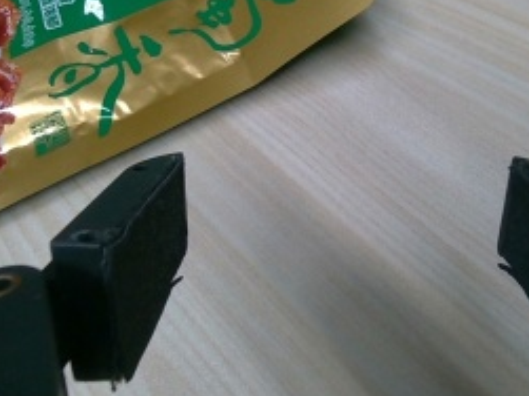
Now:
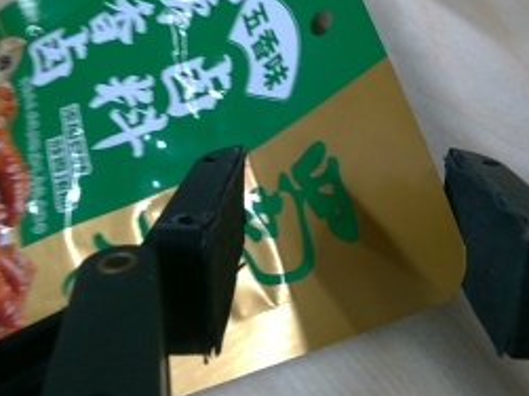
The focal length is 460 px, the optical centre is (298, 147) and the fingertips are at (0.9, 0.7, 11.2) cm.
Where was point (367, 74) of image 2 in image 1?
out of view
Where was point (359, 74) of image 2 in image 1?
out of view
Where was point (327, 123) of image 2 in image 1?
out of view
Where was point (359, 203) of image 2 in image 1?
out of view
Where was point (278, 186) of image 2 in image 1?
out of view
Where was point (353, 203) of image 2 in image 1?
out of view
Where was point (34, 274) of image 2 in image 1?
[22, 76]
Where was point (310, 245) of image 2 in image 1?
[258, 16]
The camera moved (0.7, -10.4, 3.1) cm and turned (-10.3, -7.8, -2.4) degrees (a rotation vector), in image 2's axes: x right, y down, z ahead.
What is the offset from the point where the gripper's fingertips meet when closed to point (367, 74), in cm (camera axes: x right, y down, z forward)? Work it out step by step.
Match in image 1: out of view, so can't triangulate
Depth: about 13.1 cm
Right of the camera = (x - centre x) * depth / focal length = (367 - 298) * 13.1 / 460 = 2.0 cm
Down from the camera = (y - centre y) * depth / focal length = (74 - 147) * 13.1 / 460 = -2.1 cm
From the fingertips = (right, down, depth) - fingertips = (2.0, -2.1, 13.1) - (0.9, 0.7, 11.2) = (1.1, -2.8, 1.9) cm
Between the fingers? no
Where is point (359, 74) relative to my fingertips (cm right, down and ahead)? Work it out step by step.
Match in image 1: out of view, so can't triangulate
Depth: about 13.2 cm
Right of the camera = (x - centre x) * depth / focal length = (359 - 298) * 13.2 / 460 = 1.8 cm
Down from the camera = (y - centre y) * depth / focal length = (74 - 147) * 13.2 / 460 = -2.1 cm
From the fingertips = (right, down, depth) - fingertips = (1.8, -2.1, 13.2) - (0.9, 0.7, 11.2) = (0.9, -2.8, 2.0) cm
Between the fingers? no
